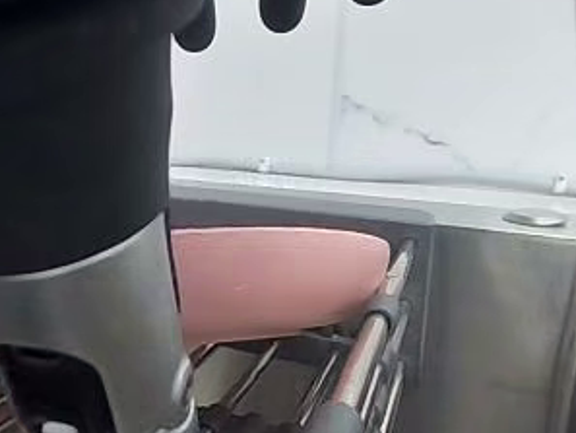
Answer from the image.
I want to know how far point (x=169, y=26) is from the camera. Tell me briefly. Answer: Point (x=169, y=26) appears at a camera distance of 5.5 cm.
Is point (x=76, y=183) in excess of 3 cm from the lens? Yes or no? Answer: Yes
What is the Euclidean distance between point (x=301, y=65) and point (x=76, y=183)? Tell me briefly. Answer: In the real scene, point (x=301, y=65) and point (x=76, y=183) are separated by 37.7 cm, point to point.
